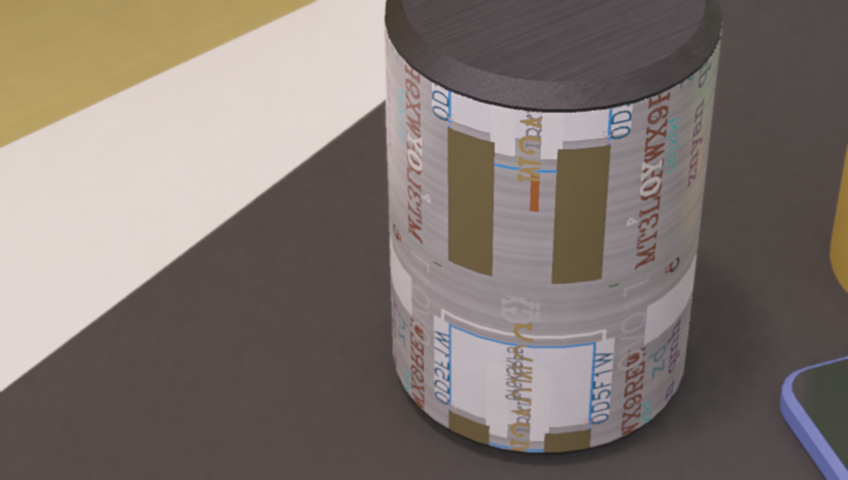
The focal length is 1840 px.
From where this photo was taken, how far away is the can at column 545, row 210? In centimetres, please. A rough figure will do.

Approx. 39 cm

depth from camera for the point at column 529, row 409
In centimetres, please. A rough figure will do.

Approx. 43 cm

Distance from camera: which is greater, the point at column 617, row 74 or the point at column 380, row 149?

The point at column 380, row 149

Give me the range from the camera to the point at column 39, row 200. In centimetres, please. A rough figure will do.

Approx. 52 cm

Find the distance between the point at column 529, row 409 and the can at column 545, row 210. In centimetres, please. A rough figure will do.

Approx. 6 cm

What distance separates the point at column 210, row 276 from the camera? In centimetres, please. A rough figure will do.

Approx. 50 cm

